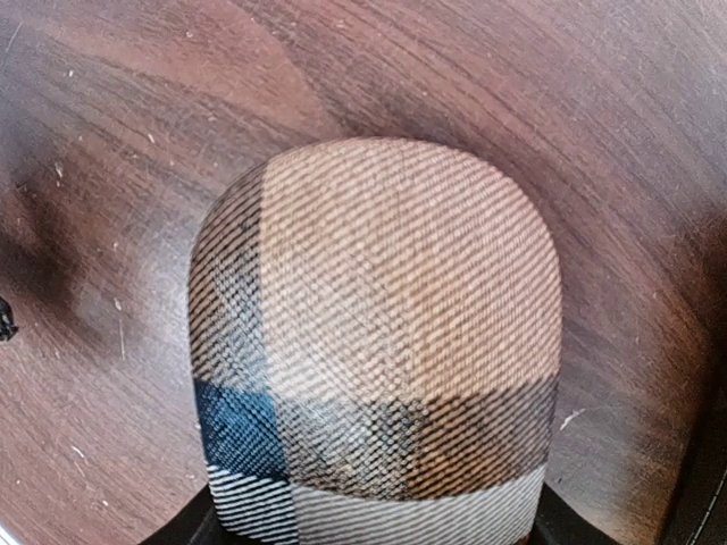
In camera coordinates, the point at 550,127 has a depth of 8.0 centimetres.
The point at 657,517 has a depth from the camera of 9.6 centimetres.
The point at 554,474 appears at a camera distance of 9.3 centimetres.
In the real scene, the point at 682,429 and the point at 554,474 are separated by 4.9 centimetres, point to point.
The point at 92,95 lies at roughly 8.2 centimetres from the camera.
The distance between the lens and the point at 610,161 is 8.0 centimetres.
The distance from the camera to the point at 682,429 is 9.0 centimetres.
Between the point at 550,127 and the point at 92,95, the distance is 12.2 centimetres.
